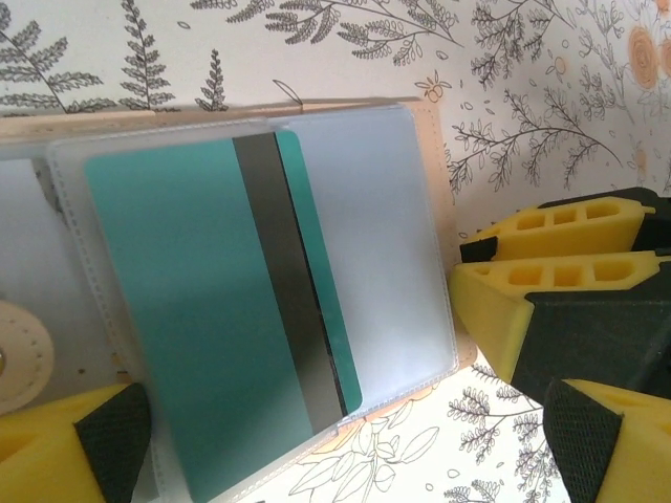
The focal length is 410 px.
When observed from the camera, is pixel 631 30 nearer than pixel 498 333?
No

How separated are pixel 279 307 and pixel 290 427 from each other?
0.034m

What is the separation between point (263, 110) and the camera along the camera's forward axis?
0.126 m

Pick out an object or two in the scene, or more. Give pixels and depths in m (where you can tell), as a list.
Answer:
- teal card [199, 304]: 0.100 m
- clear sleeve [367, 230]

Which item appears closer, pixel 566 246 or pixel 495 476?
pixel 566 246

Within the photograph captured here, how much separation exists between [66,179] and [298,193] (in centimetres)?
5.6

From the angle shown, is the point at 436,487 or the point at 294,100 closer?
the point at 294,100

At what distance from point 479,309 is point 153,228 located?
0.340 ft

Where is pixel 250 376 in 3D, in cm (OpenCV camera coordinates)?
(-2.3, 3.3, 10.7)

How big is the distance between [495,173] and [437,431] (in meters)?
0.112

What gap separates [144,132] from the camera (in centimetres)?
10.3

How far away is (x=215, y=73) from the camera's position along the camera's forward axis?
0.119 metres

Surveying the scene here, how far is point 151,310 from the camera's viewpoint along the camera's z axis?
0.095 meters

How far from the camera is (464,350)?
0.546 ft

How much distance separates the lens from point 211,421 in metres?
0.101

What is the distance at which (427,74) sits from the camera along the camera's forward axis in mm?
162

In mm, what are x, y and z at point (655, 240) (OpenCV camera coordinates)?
(103, -4, 132)

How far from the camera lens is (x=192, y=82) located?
115 millimetres
